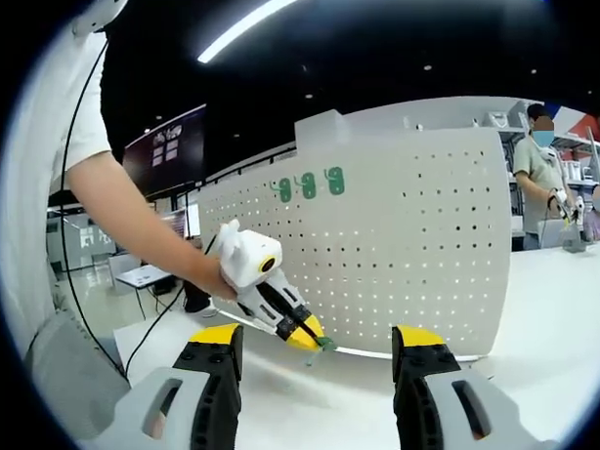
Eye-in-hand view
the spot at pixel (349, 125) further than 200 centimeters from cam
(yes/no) Yes
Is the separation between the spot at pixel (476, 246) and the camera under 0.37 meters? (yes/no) Yes
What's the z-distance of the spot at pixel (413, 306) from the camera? Approximately 0.266 meters
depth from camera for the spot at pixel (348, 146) Approximately 0.305 meters
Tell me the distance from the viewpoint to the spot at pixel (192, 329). Approximately 0.455 meters
